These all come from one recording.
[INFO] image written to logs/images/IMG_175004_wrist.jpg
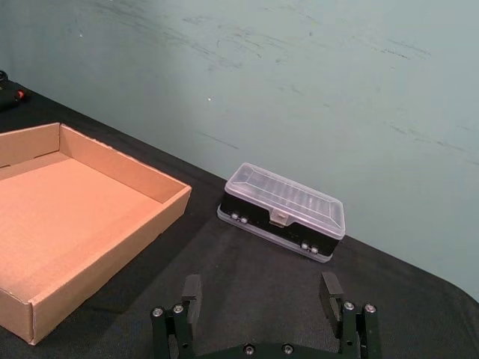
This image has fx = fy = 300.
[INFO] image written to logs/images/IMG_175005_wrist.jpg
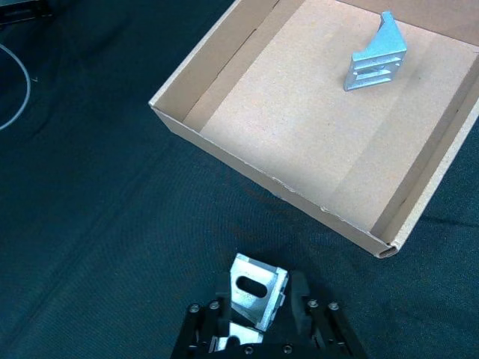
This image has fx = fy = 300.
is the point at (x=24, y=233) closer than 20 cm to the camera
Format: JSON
{"result": false}

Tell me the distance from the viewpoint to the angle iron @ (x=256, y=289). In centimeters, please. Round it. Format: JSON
{"result_cm": 20}

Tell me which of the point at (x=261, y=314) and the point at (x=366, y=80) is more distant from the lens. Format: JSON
{"result": "point at (x=366, y=80)"}

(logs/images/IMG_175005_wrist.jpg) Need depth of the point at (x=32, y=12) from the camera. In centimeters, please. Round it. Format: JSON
{"result_cm": 22}

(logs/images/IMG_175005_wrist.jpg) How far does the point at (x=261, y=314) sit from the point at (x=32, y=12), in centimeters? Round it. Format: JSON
{"result_cm": 28}

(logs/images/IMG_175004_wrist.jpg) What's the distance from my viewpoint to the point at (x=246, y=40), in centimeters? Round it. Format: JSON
{"result_cm": 64}

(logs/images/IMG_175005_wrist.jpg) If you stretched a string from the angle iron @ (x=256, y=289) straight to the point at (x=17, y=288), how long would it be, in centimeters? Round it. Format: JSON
{"result_cm": 19}

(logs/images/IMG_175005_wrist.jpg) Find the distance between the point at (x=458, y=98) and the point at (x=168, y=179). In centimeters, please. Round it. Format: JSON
{"result_cm": 24}

